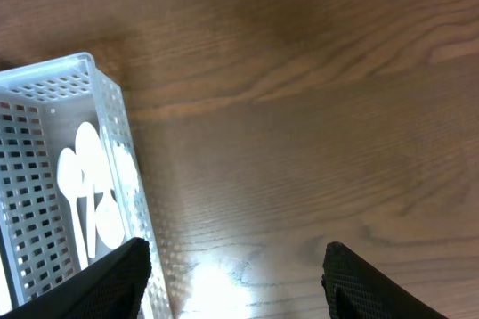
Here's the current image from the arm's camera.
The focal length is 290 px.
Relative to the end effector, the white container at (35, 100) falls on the left.
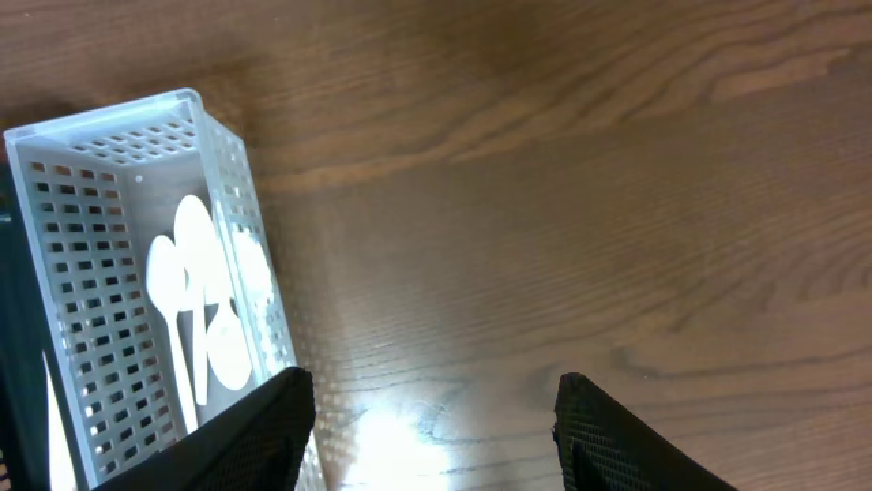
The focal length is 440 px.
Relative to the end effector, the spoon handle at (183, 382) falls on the left.
